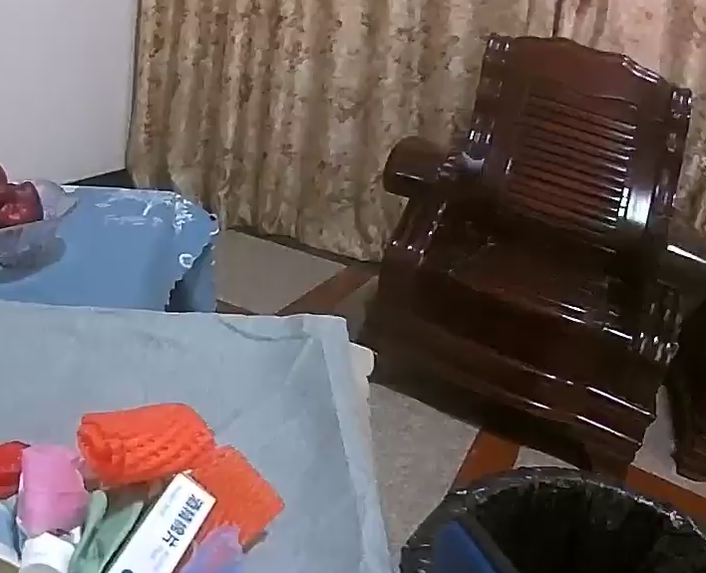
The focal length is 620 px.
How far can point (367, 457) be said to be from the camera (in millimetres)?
517

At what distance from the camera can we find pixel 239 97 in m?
2.455

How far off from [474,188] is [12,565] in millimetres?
1817

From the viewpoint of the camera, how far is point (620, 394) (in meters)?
1.366

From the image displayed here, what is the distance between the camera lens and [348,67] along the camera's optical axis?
2.291m

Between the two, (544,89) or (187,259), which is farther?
(544,89)

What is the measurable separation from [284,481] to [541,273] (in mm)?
1301

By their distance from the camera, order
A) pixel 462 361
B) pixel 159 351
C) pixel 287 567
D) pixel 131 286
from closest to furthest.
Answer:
1. pixel 287 567
2. pixel 159 351
3. pixel 131 286
4. pixel 462 361

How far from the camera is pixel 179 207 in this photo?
1.216 metres

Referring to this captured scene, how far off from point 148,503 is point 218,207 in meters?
2.363

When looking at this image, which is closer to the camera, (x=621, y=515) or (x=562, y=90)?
(x=621, y=515)

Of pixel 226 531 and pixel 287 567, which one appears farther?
pixel 287 567

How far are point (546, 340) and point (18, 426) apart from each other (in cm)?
120.5

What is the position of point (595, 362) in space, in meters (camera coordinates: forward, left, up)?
(1.376, -0.587, -0.159)

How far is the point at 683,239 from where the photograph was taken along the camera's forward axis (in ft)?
4.175

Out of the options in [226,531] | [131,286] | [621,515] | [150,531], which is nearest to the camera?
[150,531]

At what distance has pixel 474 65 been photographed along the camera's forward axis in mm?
2069

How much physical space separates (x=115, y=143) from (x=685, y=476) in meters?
2.606

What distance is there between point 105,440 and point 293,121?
2189mm

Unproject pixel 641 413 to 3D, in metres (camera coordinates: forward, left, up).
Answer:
(1.339, -0.710, -0.271)

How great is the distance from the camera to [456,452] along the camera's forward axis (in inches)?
56.08

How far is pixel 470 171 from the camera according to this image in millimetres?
1937

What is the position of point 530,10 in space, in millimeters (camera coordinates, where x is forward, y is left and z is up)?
(1907, -661, 936)
